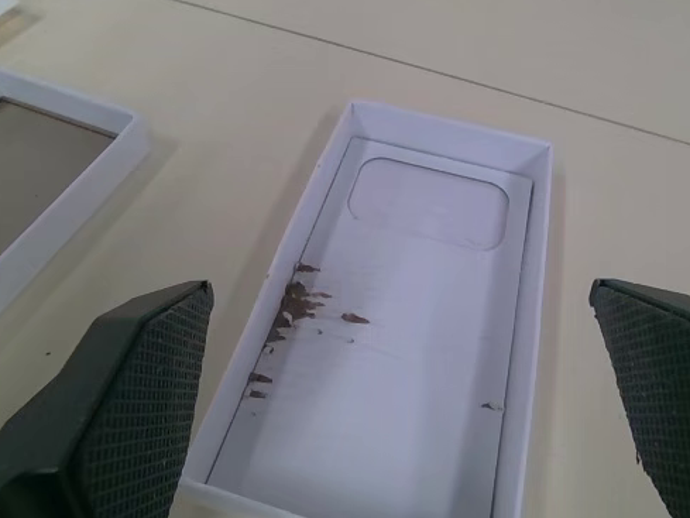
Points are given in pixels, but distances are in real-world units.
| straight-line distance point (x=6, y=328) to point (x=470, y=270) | 17.2 centimetres. |
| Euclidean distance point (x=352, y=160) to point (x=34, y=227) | 13.2 centimetres. |
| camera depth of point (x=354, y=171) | 25.1 centimetres. |
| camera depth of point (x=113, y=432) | 6.5 centimetres. |
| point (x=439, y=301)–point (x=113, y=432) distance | 15.9 centimetres. |
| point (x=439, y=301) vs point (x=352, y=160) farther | Point (x=352, y=160). |
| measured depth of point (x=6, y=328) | 19.7 centimetres. |
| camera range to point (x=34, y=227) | 20.5 centimetres. |
